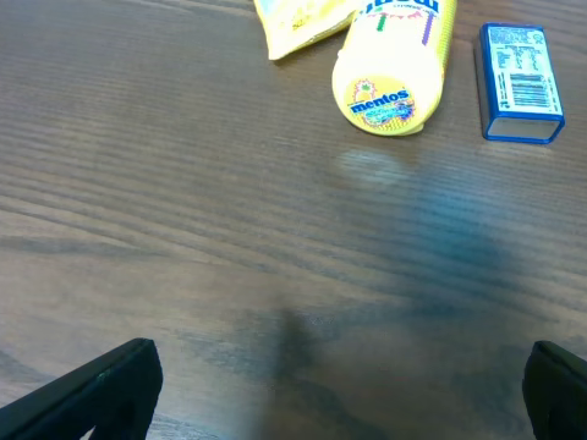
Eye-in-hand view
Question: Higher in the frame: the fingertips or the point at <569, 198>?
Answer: The point at <569, 198>

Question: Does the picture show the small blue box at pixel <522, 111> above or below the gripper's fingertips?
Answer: Above

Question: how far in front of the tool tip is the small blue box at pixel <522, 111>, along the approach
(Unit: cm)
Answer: 14.4 centimeters

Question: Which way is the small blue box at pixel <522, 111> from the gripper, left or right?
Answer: Right

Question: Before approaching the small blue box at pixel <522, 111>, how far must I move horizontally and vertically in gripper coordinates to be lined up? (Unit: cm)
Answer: 9.8 centimeters right and 3.2 centimeters up

